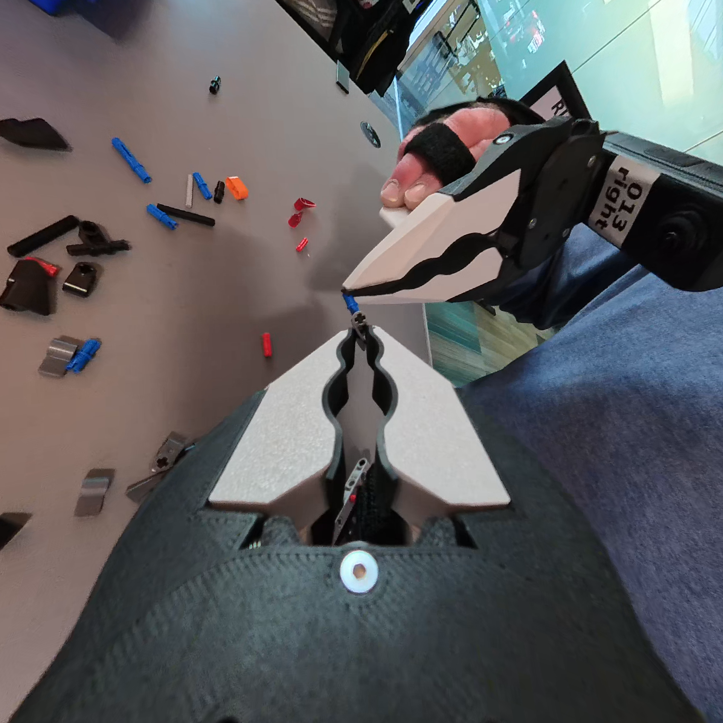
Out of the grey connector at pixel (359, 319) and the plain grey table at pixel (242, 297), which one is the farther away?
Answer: The plain grey table, I'd say.
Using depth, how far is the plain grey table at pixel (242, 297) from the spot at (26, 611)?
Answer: ~16.4 centimeters
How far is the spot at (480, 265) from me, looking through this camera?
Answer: It's 17.8 centimeters away.
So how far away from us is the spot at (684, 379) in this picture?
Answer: Depth: 19.7 centimeters.
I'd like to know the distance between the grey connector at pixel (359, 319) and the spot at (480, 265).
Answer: 8.6 centimeters or so.
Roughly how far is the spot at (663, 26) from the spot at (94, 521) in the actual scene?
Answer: Just about 313.9 centimeters.
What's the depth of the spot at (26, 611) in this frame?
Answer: Its depth is about 10.6 centimeters.
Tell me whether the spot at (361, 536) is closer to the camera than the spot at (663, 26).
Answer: Yes
